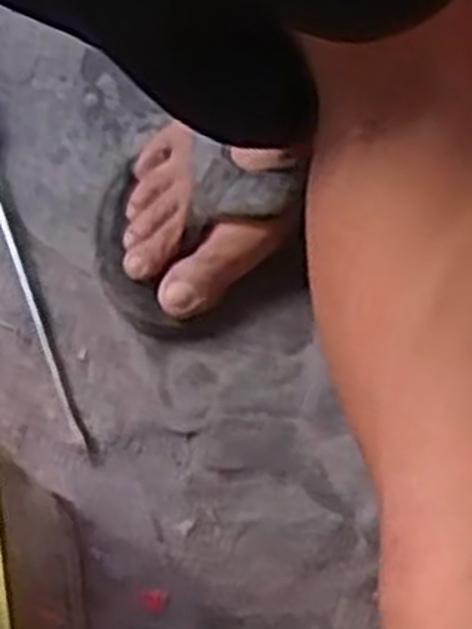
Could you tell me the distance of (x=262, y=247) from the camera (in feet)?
2.190

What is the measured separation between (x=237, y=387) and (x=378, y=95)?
1.081 ft

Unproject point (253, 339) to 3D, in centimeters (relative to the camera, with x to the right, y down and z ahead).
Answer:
(1.0, 1.5, 68.1)

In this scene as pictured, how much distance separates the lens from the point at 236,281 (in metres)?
0.675

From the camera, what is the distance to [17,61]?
74.1 cm

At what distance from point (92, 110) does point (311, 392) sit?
0.228 meters

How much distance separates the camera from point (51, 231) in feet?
2.343

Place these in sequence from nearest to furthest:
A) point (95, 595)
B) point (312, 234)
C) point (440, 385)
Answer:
point (440, 385) < point (312, 234) < point (95, 595)

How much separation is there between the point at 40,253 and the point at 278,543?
9.06 inches

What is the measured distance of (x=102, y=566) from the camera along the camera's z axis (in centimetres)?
65.5

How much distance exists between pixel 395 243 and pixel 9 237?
38.0cm

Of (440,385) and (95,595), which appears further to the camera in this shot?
(95,595)

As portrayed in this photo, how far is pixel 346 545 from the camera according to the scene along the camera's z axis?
0.650 meters

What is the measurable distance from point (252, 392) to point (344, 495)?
0.081m

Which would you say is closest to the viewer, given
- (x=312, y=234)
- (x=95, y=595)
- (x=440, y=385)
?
(x=440, y=385)

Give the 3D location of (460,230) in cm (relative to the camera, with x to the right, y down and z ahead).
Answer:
(7.1, -2.6, 36.6)

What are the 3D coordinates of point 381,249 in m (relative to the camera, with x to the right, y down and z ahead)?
(0.046, -0.021, 0.370)

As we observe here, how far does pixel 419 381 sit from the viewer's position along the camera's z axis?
35.7 cm

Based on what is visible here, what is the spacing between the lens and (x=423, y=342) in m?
0.359

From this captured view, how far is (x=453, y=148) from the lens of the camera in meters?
0.373

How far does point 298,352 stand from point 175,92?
1.026ft

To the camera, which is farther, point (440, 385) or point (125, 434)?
point (125, 434)
